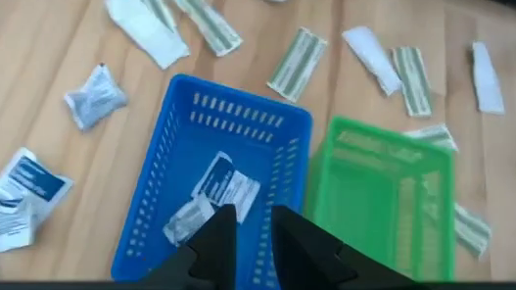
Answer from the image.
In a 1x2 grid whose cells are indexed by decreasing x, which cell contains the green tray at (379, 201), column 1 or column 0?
Column 0
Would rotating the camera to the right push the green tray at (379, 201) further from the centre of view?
No
